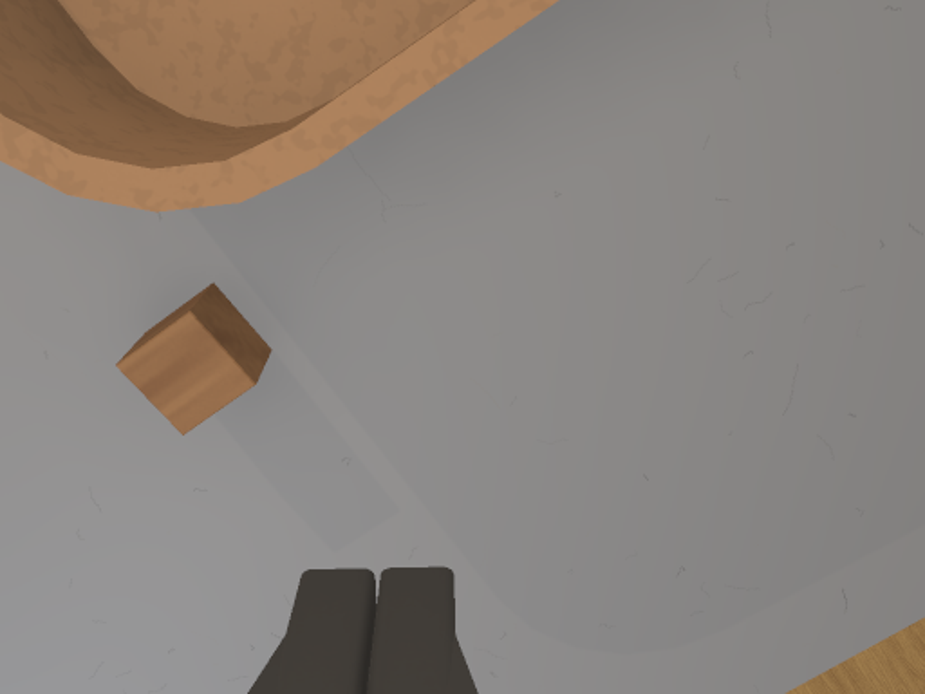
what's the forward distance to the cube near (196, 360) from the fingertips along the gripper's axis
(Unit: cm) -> 7.5 cm
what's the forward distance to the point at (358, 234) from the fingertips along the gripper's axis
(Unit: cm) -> 9.8 cm
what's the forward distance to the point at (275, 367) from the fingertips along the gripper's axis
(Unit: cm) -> 9.8 cm
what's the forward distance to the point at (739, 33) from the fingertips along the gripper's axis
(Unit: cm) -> 10.0 cm
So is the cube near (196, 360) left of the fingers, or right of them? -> Left
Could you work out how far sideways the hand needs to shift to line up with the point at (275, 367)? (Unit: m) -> 0.034 m to the left
